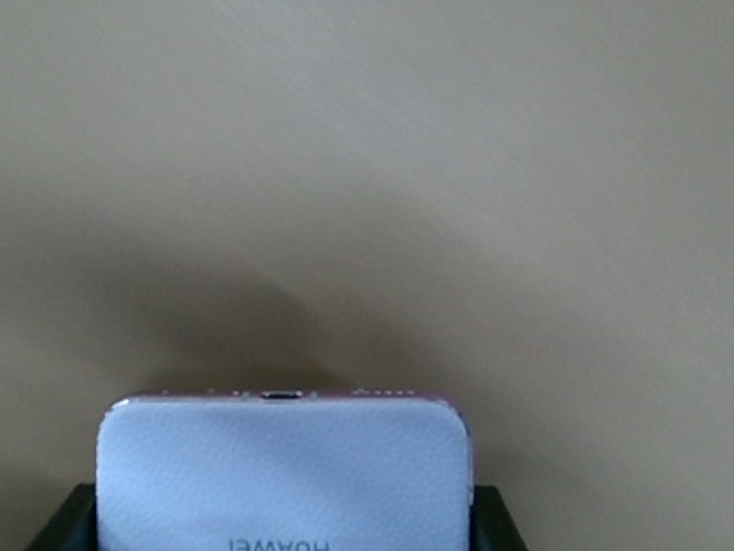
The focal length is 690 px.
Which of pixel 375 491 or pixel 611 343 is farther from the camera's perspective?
pixel 611 343

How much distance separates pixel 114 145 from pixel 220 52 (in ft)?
0.11

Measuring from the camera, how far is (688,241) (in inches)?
7.01

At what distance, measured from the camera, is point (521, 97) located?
0.17m

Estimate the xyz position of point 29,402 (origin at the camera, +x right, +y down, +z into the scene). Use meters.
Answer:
(-0.088, 0.033, 0.176)

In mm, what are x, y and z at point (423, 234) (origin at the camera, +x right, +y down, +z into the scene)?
(14, -10, 175)

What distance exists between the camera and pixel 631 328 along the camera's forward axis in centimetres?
18.1

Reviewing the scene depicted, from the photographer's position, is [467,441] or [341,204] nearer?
[467,441]

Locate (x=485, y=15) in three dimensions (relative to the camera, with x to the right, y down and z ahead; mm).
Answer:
(29, -64, 168)

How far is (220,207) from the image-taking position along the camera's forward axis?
0.17 meters

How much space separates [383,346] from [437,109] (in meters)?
0.06

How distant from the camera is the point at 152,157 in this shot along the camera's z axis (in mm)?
169

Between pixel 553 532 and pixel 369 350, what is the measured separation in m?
0.07

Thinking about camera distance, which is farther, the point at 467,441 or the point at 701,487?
the point at 701,487

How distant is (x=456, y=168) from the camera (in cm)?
17.3

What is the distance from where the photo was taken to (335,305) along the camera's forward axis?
0.578 feet

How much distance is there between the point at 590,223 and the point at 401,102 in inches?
2.22

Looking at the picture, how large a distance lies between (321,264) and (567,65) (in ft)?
0.26

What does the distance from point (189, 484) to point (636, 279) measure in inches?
4.70

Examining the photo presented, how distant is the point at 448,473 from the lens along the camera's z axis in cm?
13.2

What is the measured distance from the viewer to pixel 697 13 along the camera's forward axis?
17.0cm
